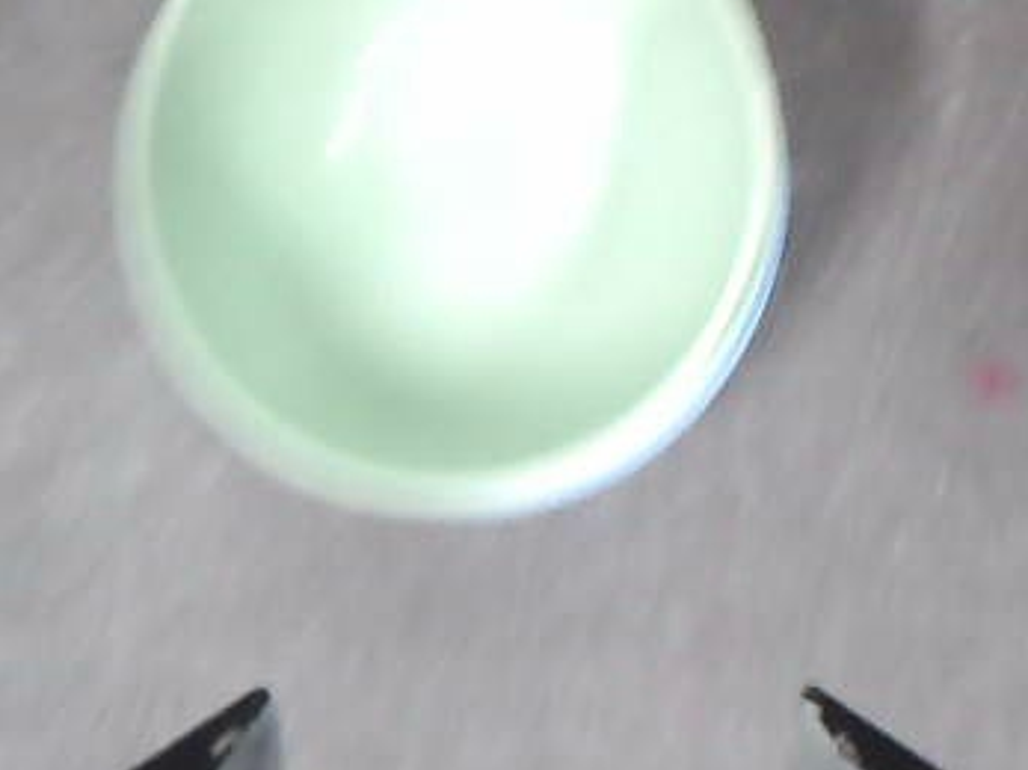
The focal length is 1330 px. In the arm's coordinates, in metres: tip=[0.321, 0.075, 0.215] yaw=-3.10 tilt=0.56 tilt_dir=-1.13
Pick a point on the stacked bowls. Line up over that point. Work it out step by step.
Stacked bowls: pixel (460, 164)
Going straight down, the gripper lands at: (724, 685)
Offset right in the picture: about -0.062 m
Offset up in the picture: about 0.128 m
Picture right, in the arm's axes = (cos(yaw), sin(yaw)) = (cos(-3.10), sin(-3.10)) = (-0.999, -0.042)
Picture up, in the arm's axes = (-sin(yaw), cos(yaw)) = (0.042, -0.999)
Move = offset right * picture right + offset up * picture up = -0.062 * (-0.999, -0.042) + 0.128 * (0.042, -0.999) = (0.067, -0.125) m
Target = tip + move = (0.321, 0.075) + (0.067, -0.125) = (0.388, -0.050) m
Length of the move = sqrt(0.067^2 + (-0.125)^2) = 0.142 m
Lined up already (within 0.02 m)? 0.142 >= 0.02, so no
